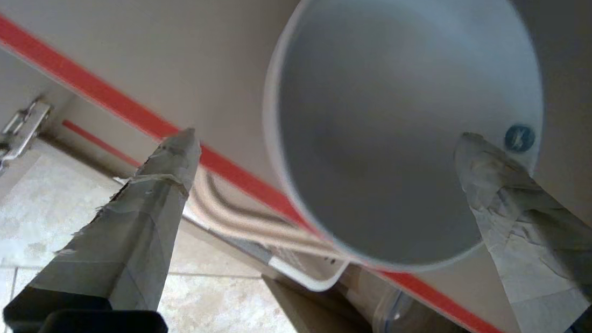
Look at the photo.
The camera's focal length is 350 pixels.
**Give me the range from the camera to the point at (77,18). No need to be exact.**
14 cm.

**Need depth of the point at (566,41) from the camera. No need to be exact.**
22 cm.

**Which object lies further away from the lens, the point at (57,49) or the point at (580,108)?**
The point at (580,108).

**Depth of the point at (255,320) from the viewer? No need to be exact.**
68 cm.

**I need the actual distance from the point at (580,108) to the point at (254,121), not the on-screen one. No need to be exact.**
22 cm.

**From the viewpoint of this shot, is the point at (393,82) under 10 cm away?**
No.

